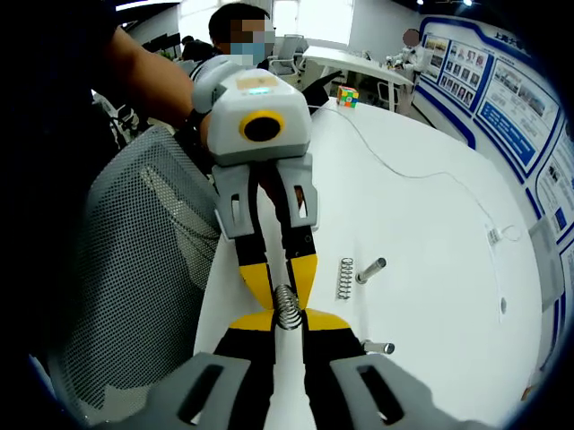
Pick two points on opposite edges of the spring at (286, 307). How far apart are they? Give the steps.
Actual size ≈ 1.6 cm
Endpoints: (276, 308), (299, 306)
Size in the image = √((299 − 276)² + (308 − 306)²) = 23 px
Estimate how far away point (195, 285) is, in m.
0.229
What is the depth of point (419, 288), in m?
0.215
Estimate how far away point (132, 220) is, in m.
0.147
